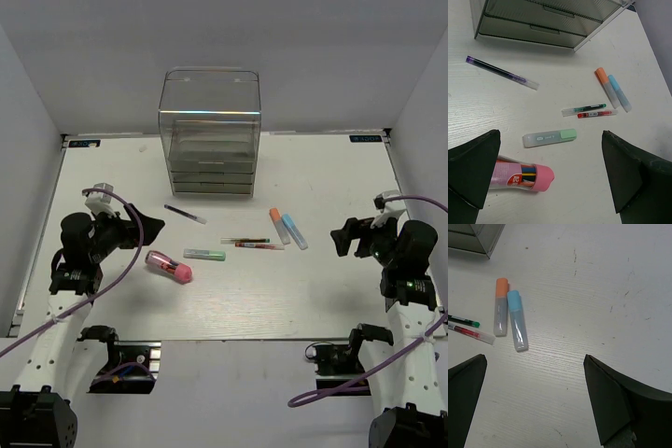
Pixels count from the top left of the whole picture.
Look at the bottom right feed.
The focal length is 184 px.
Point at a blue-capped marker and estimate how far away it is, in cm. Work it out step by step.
Location: (517, 319)
Edge pixels: (512, 290), (522, 351)
Size in the image = √((522 − 512)² + (351 − 290)²) = 62 px
Physical size ≈ 11.9 cm
Depth = focal length × physical size ÷ size in the image = 184 × 11.9 ÷ 62 = 35.3 cm
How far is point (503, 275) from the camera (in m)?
0.388
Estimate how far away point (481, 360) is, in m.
0.138
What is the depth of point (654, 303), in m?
0.328
